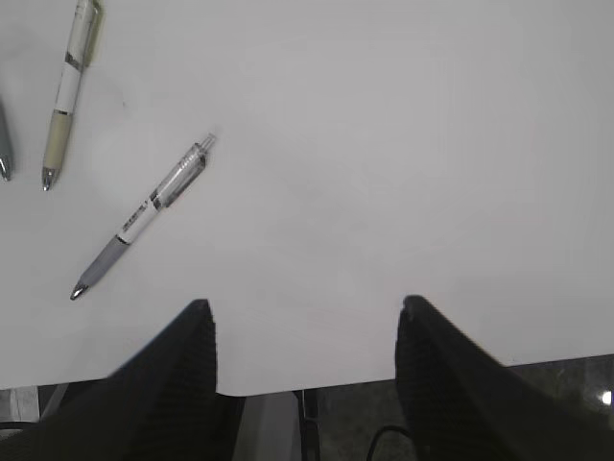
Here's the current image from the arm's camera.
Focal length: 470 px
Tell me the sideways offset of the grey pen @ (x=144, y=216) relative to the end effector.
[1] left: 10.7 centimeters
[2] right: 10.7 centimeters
1

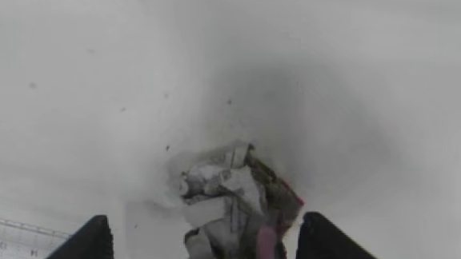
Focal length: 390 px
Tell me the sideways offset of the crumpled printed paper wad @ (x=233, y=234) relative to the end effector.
Right: 0.8 centimeters

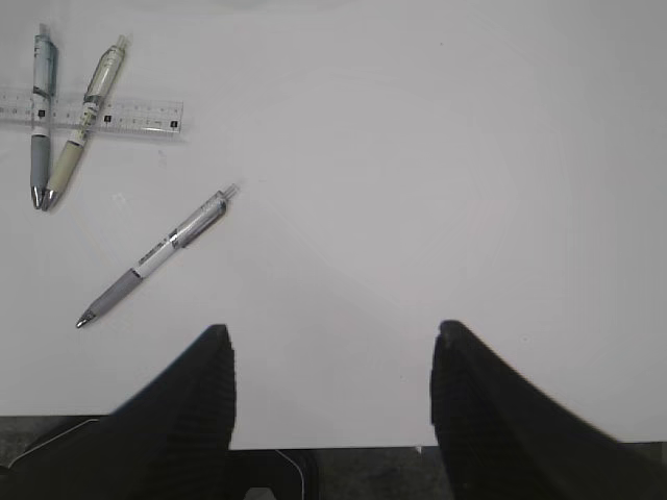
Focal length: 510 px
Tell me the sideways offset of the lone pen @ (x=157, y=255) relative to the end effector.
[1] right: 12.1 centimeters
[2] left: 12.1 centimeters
2

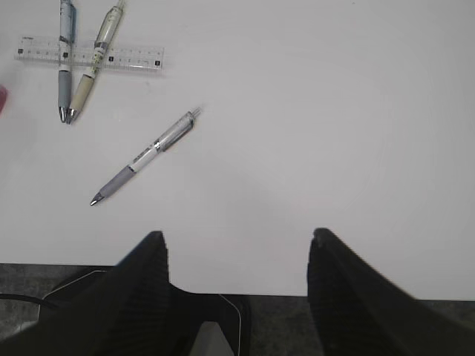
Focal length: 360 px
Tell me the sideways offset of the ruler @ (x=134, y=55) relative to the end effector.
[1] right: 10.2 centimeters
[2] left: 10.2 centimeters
2

